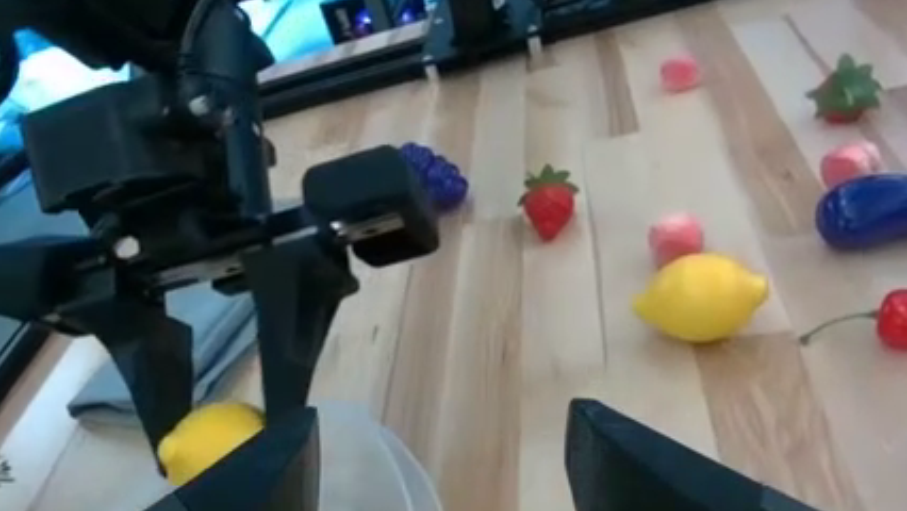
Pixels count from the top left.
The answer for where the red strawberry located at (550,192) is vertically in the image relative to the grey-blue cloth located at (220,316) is up.
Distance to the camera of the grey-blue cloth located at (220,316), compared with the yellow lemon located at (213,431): farther.
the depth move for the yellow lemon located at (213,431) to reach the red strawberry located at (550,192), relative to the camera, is farther
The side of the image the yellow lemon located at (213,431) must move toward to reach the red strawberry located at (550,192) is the right.
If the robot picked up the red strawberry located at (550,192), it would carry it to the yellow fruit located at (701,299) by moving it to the right in the frame.
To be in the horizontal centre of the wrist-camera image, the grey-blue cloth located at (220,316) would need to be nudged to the right.
